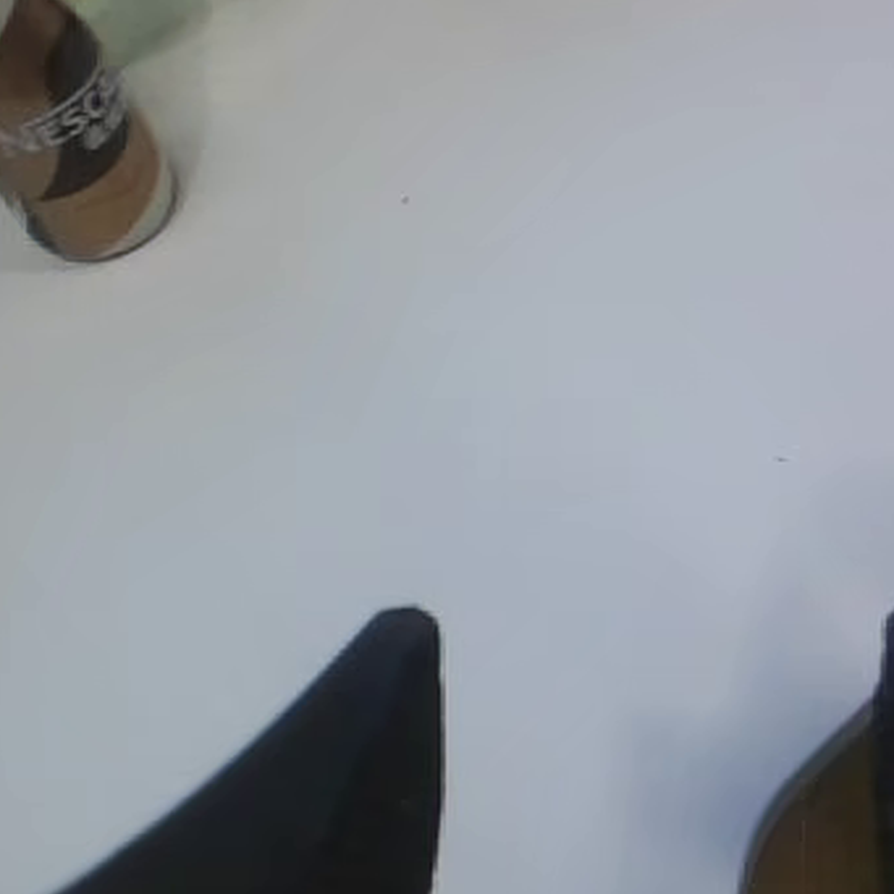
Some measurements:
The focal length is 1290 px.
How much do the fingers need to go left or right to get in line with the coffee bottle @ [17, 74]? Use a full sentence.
The left/right gap between the gripper fingers and the coffee bottle @ [17, 74] measures 20.3 centimeters left.
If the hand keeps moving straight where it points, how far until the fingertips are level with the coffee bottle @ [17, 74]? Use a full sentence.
The forward offset of the coffee bottle @ [17, 74] from the gripper's fingertips along the approach axis is 32.0 centimeters.
